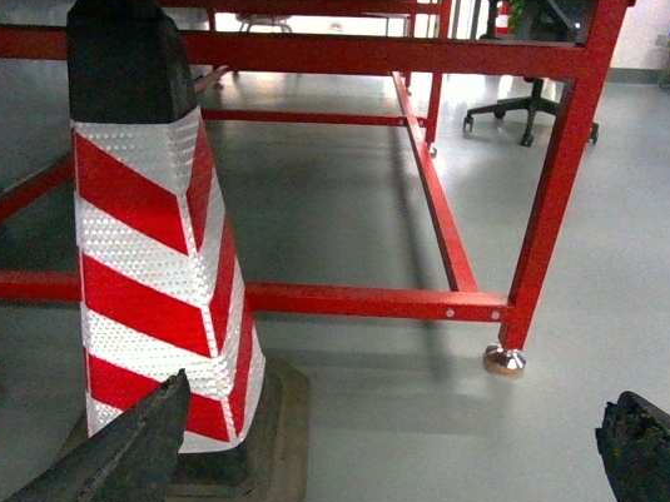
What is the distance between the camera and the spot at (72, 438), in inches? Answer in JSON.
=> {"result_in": 29.2}
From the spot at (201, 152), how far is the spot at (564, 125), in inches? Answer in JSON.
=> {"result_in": 19.9}
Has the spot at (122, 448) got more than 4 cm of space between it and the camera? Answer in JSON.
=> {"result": true}
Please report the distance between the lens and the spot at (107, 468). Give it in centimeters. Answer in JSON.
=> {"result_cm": 7.2}
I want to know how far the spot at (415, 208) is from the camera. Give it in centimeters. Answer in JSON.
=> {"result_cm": 161.3}
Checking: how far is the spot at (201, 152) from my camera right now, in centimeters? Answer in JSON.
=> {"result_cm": 57.1}
